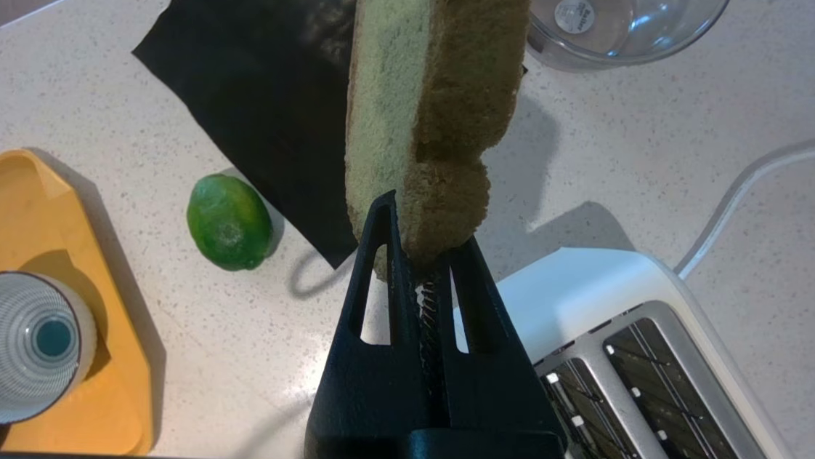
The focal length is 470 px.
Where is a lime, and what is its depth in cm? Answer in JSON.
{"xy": [230, 220], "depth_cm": 36.2}
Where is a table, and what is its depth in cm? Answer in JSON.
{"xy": [592, 185], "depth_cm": 41.2}
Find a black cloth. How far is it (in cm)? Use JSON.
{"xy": [265, 76], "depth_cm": 40.5}
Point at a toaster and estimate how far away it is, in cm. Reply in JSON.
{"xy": [627, 361], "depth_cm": 24.5}
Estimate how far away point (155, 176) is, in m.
0.405
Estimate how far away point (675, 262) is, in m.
0.403
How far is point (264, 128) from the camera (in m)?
0.406
